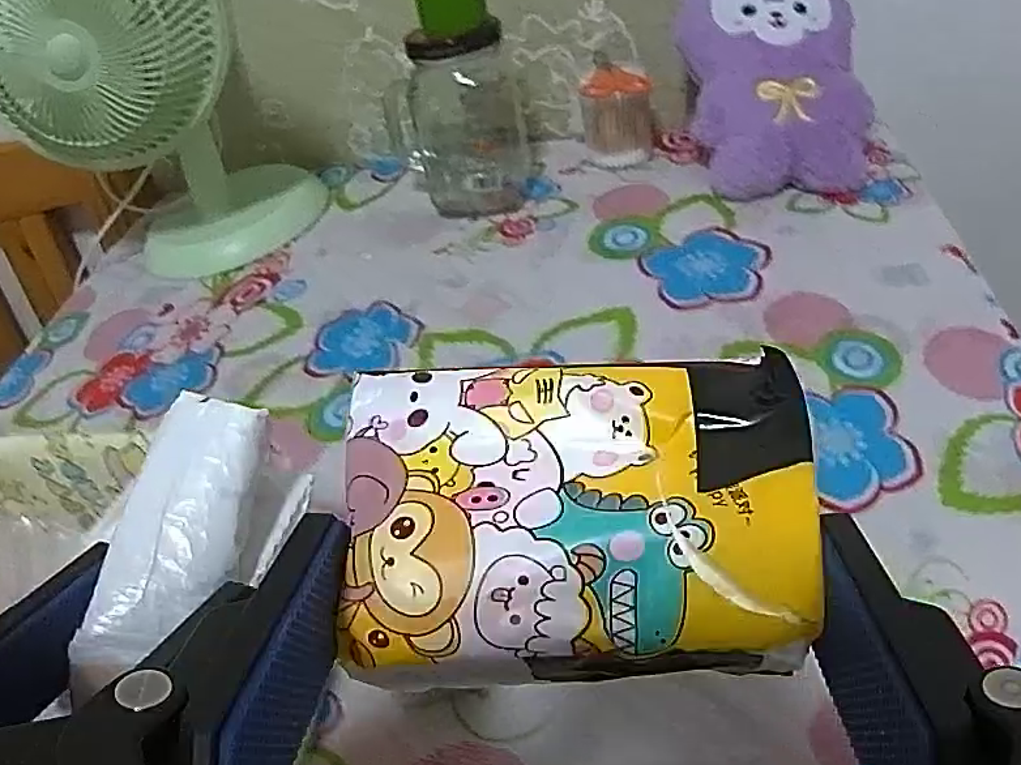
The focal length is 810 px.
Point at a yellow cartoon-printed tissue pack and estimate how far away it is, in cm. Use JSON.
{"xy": [568, 524], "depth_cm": 11.1}
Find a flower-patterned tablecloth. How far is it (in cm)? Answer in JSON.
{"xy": [713, 263], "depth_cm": 51.8}
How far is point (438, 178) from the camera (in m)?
0.594
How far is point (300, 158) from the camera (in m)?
0.749
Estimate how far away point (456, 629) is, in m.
0.106
